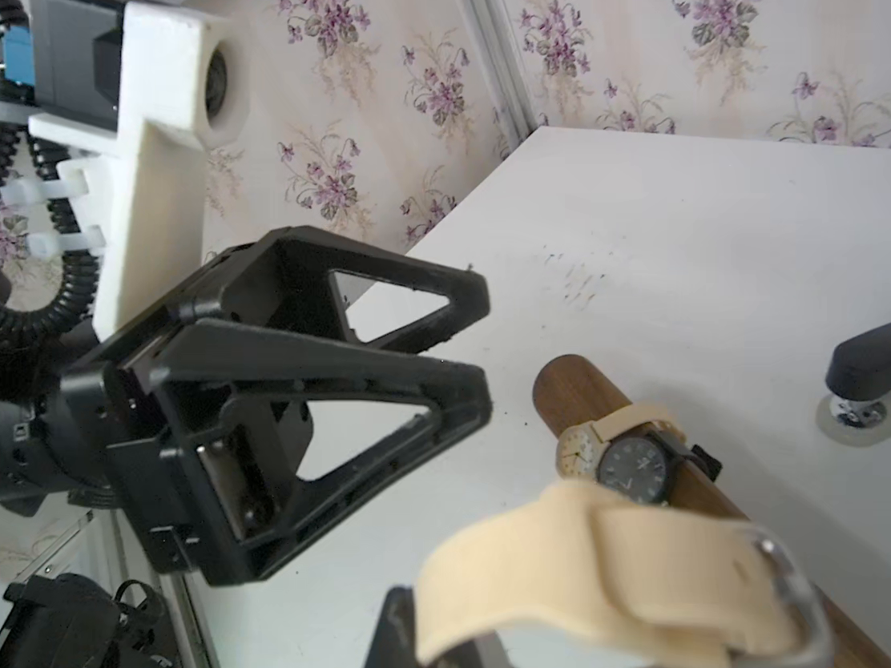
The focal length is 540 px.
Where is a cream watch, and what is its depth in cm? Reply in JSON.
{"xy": [675, 586], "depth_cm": 6.8}
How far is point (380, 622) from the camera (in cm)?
8.4
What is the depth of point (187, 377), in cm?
13.1
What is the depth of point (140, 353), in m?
0.142
